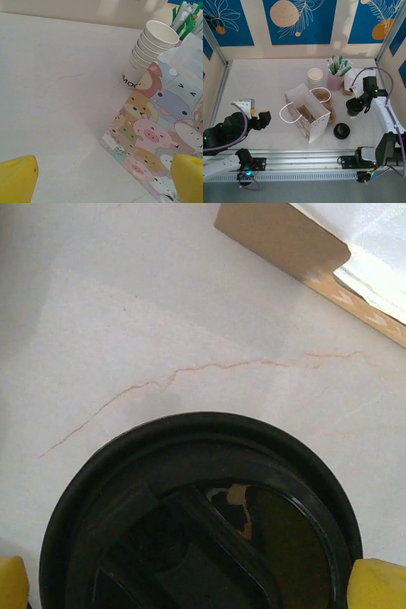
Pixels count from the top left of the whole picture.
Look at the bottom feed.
Q1. Guess how far the lidded coffee cup at pixel <200, 564> is from the lens. Report lengths in meters.
A1. It's about 0.090 meters away.

Q2. What lateral offset do the fingertips have to make up to be aligned with the lidded coffee cup at pixel <200, 564> (meters)?
A2. Best guess: 0.003 meters right.

Q3. vertical offset of the lidded coffee cup at pixel <200, 564> from the tool axis in the tool frame (meters)?
A3. I'd say 0.005 meters up.

